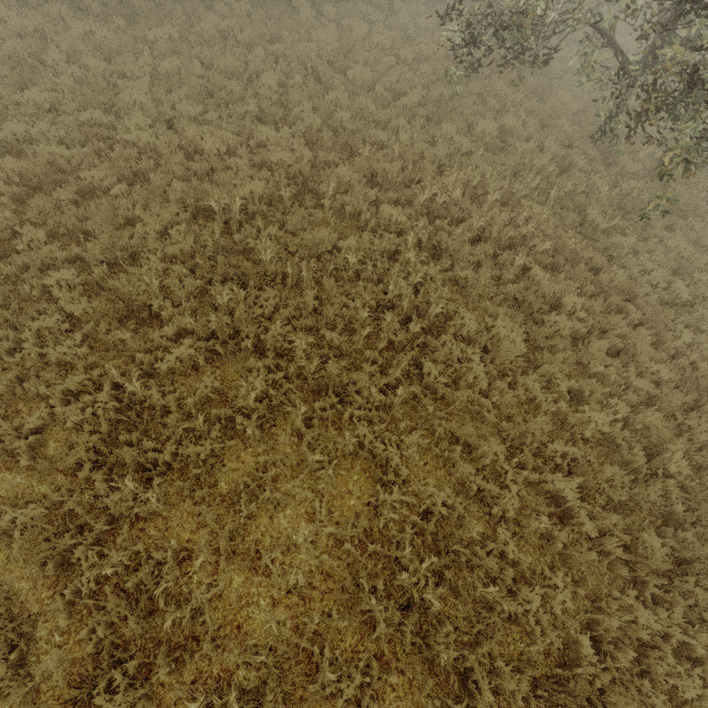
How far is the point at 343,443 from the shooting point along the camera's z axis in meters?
5.16

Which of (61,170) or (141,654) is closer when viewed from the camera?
(141,654)

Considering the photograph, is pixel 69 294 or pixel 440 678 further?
pixel 69 294

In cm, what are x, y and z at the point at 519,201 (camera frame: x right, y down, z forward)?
(419, -385, 897)

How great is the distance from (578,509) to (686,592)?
161 cm

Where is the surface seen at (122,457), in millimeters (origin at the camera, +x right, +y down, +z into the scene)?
(-3105, 1386, 4742)

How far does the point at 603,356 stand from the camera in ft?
21.4

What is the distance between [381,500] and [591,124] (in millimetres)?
14044

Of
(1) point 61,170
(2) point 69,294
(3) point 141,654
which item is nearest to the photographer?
(3) point 141,654

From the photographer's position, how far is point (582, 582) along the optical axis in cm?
507

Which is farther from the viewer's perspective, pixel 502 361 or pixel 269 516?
pixel 502 361

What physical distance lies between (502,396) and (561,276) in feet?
11.4

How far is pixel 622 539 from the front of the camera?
5.16 metres

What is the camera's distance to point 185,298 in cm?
629

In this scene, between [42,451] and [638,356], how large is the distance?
32.6ft

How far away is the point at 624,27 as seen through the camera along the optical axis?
16.9 m

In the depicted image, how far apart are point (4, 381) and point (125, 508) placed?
2.66m

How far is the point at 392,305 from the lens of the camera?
696 cm

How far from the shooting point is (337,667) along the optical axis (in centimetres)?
408

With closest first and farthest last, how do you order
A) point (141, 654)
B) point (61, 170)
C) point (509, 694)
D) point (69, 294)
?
point (141, 654)
point (509, 694)
point (69, 294)
point (61, 170)

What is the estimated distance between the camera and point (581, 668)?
427 cm

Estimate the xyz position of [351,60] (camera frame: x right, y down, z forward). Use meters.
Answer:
(-0.09, -9.88, 11.91)

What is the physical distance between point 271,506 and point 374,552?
1.57 m
